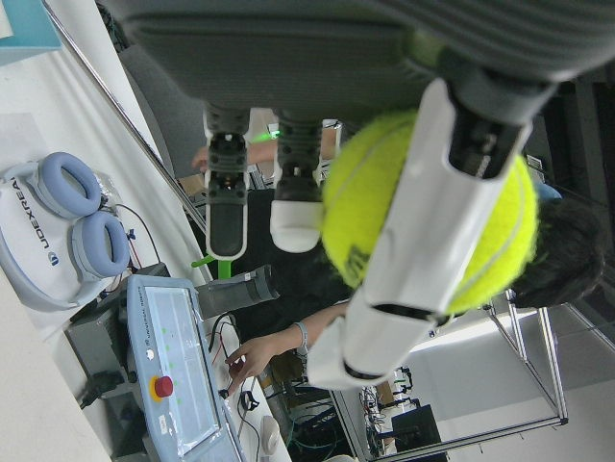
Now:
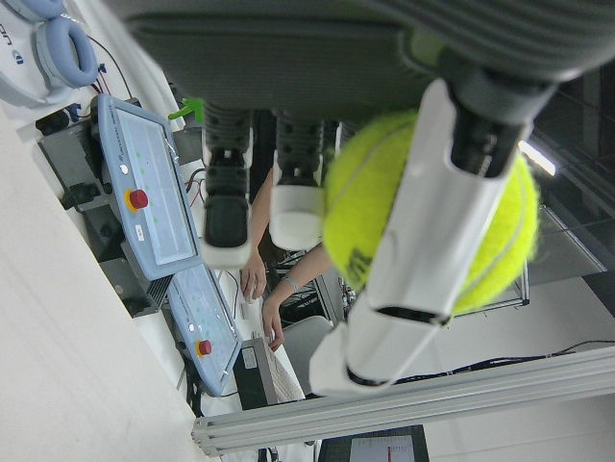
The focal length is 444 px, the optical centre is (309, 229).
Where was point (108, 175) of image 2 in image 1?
[133, 364]
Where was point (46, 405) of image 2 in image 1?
out of view
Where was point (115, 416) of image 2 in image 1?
out of view
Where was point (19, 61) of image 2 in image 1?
[54, 261]
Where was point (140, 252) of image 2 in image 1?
[163, 446]
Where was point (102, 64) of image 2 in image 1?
[132, 231]
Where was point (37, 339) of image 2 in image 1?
out of view
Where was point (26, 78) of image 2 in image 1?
[59, 278]
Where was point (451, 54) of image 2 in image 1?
on the gripper
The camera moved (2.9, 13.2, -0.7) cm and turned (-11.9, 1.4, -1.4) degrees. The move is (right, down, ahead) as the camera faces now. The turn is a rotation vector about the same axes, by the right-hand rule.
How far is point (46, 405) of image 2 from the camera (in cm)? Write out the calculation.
Match in image 1: out of view, so can't triangulate
Depth by eye ≈ 45.5 cm
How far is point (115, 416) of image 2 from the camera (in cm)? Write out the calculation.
Match in image 1: out of view, so can't triangulate
Depth by eye ≈ 54.9 cm
